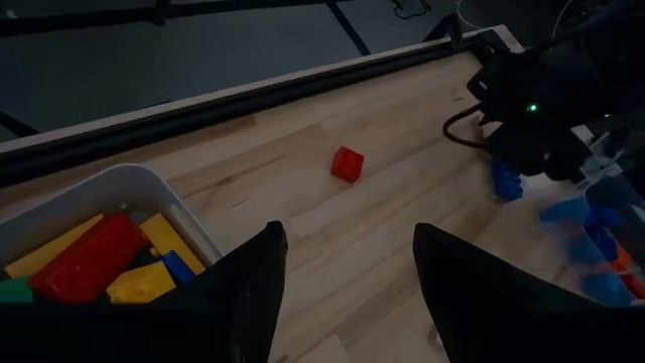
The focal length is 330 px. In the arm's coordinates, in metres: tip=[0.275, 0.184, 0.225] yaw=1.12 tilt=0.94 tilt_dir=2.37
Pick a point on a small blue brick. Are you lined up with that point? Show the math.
Small blue brick: pixel (177, 267)
Going straight down, the gripper lands at: (237, 321)
Offset right in the image ≈ -0.056 m
Offset up in the image ≈ 0.027 m
Image right, in the arm's axes = (cos(yaw), sin(yaw)) = (cos(1.12), sin(1.12)) = (0.436, 0.900)
Image up, in the arm's axes = (-sin(yaw), cos(yaw)) = (-0.900, 0.436)
Move = offset right · image right + offset up · image up = -0.056 · (0.436, 0.900) + 0.027 · (-0.900, 0.436) = (-0.049, -0.039) m
Goal = tip + move = (0.275, 0.184) + (-0.049, -0.039) = (0.226, 0.145) m
Distance to move = √((-0.049)² + (-0.039)²) = 0.063 m
Lined up (within 0.02 m)? 0.063 ≥ 0.02, so no
